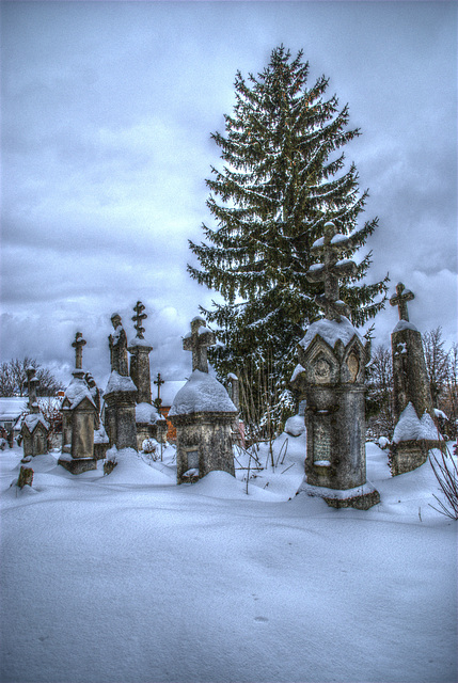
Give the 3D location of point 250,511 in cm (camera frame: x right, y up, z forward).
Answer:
(19, -150, 327)

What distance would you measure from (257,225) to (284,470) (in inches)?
310

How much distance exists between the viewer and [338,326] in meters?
4.05

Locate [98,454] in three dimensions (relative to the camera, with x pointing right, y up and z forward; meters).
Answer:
(-3.45, -2.99, 9.87)

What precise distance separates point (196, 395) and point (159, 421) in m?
6.33

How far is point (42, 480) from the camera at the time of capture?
5.11 m

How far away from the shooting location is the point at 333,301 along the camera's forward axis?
168 inches

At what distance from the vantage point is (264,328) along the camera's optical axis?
36.9 feet

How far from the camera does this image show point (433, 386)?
10227 millimetres

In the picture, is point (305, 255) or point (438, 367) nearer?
point (305, 255)

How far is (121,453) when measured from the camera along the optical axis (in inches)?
258

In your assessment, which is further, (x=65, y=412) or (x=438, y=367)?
(x=438, y=367)

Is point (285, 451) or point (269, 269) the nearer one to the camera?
point (285, 451)

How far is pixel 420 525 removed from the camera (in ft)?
9.82

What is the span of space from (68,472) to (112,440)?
5.12 feet

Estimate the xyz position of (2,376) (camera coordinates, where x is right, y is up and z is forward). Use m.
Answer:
(-23.44, -3.59, 38.53)

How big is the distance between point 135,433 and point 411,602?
5669 millimetres

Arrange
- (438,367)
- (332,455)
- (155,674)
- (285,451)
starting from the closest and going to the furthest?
(155,674)
(332,455)
(285,451)
(438,367)

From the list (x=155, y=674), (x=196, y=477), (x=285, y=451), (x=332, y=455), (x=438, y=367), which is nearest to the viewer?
(x=155, y=674)

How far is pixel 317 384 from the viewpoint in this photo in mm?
3926

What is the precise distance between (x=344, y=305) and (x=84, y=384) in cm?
635

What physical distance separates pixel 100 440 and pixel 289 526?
26.7 feet

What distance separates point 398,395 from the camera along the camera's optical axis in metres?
6.27
